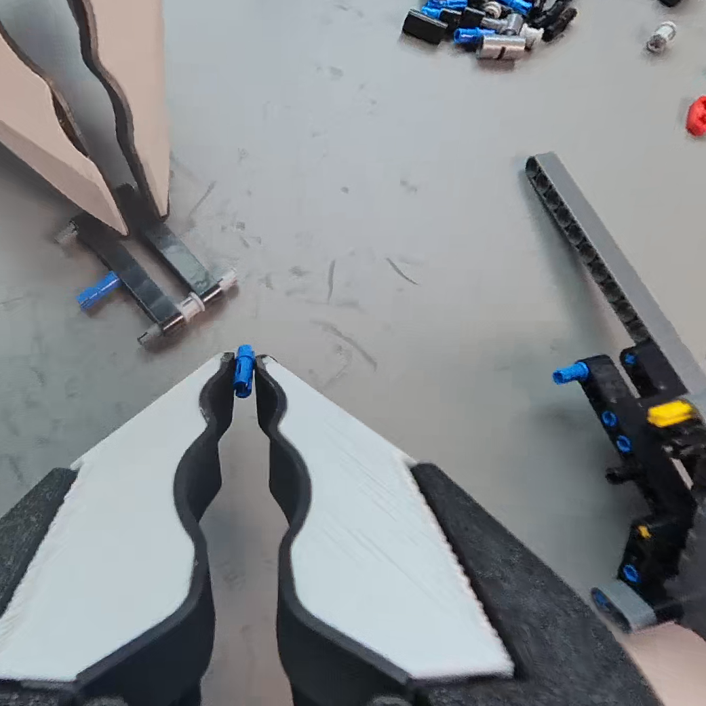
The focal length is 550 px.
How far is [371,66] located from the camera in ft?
0.766

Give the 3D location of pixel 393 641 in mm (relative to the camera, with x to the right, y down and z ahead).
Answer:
(4, 36, 66)

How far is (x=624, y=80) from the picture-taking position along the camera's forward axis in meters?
0.252

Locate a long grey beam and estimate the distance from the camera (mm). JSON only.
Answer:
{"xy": [606, 257], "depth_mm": 202}

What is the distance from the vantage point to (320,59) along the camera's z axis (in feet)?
0.756

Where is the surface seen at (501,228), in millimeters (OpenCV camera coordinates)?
(49, -42, 216)

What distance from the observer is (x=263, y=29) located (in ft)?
0.758

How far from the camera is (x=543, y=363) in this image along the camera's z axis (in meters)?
0.199

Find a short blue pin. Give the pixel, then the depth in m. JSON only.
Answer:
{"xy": [243, 371], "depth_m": 0.136}

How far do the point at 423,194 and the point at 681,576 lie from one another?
0.144 metres

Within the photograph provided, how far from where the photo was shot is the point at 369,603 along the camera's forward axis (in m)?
0.070

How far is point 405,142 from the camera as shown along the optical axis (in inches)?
8.77

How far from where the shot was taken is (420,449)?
0.585ft
